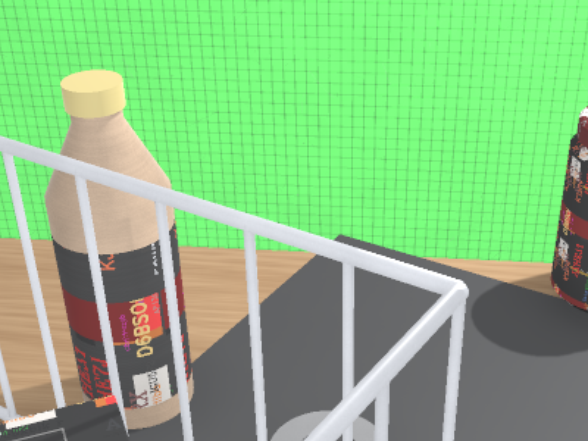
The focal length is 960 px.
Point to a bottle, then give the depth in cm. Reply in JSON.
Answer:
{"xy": [118, 256], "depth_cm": 49.5}

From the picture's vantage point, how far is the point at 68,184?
0.487 meters

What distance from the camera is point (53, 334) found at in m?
0.639

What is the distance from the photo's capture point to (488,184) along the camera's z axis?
0.953 meters

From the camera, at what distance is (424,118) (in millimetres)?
929

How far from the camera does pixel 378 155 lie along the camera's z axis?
95.4 cm

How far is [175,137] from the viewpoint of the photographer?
97.4 centimetres

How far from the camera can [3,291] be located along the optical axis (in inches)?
26.98

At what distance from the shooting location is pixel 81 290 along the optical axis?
50.8 cm
